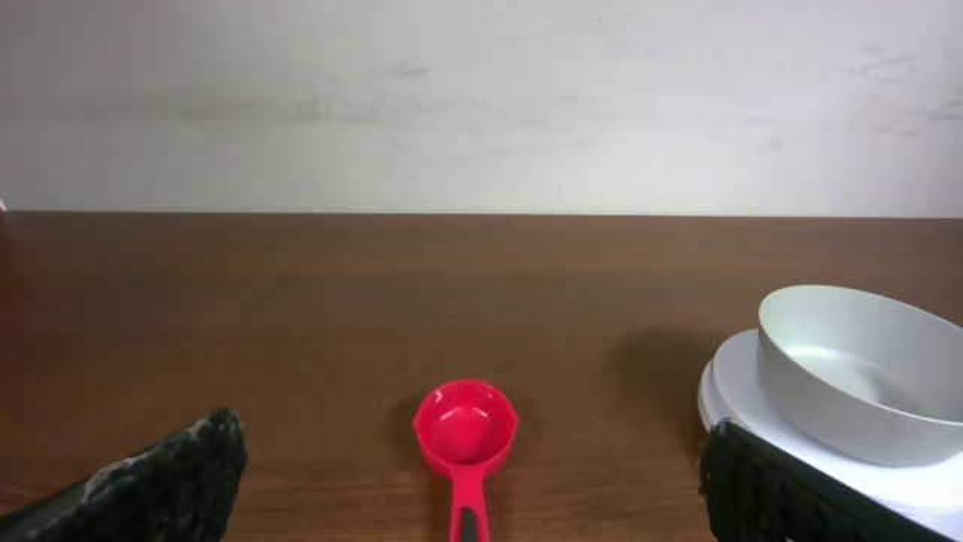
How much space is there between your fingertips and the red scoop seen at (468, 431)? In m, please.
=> 0.219 metres
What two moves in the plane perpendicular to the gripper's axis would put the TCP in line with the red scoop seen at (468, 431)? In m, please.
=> left by 0.008 metres, down by 0.150 metres
